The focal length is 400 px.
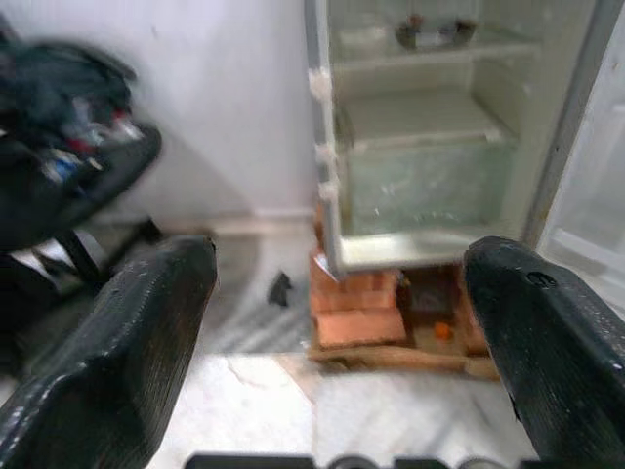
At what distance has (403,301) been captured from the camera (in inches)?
41.38

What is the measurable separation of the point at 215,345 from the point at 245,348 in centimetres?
8.1

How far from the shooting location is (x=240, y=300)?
1129 millimetres

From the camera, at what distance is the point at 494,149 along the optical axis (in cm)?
80.8

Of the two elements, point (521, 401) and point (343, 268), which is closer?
point (521, 401)

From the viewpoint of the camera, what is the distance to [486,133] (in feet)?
2.603

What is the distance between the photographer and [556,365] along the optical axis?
0.066 meters

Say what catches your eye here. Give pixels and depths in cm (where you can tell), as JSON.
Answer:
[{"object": "small dish", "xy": [435, 32], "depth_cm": 68.6}, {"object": "pale marble floor", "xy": [392, 410], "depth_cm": 84.7}, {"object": "fridge", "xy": [431, 146], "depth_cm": 79.9}, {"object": "white wall", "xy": [225, 116]}]

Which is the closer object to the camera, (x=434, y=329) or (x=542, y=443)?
(x=542, y=443)

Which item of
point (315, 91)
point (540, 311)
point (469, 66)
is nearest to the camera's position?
point (540, 311)

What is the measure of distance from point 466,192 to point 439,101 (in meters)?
0.225

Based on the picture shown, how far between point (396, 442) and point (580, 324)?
84.9cm

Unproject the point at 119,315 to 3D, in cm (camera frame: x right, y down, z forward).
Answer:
(-3.1, 1.3, 6.2)

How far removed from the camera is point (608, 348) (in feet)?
0.192

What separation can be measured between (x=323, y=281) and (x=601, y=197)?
55.0 cm

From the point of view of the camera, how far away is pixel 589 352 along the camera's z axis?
6.0 cm

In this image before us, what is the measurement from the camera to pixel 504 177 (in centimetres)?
84.5

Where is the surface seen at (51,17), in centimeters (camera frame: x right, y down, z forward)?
(-65.7, -54.0, 98.6)
